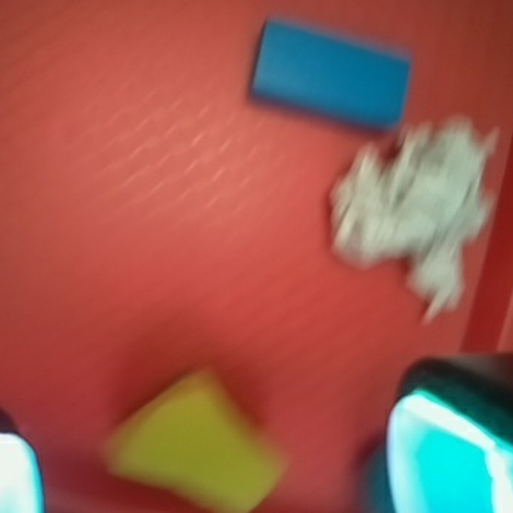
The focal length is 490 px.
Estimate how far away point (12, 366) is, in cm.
20.1
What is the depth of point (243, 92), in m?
0.201
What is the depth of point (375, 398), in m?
0.212
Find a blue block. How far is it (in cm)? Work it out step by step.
Pixel: (329, 74)
Edges: (258, 55), (405, 95)
Size in pixels = sqrt((405 - 258)^2 + (95 - 55)^2) = 152 px
Real size ≈ 6.2 cm
Depth = focal length * real size / size in pixels = 490 * 6.2 / 152 = 20.0 cm
